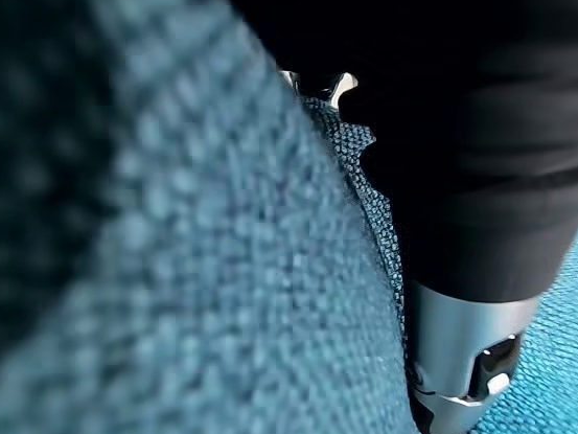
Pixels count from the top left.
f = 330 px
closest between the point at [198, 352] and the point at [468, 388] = the point at [198, 352]
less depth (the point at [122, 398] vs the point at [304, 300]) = the point at [122, 398]
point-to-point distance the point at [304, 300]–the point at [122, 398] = 3.2 cm
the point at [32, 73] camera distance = 3.8 cm
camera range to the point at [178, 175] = 4.6 cm
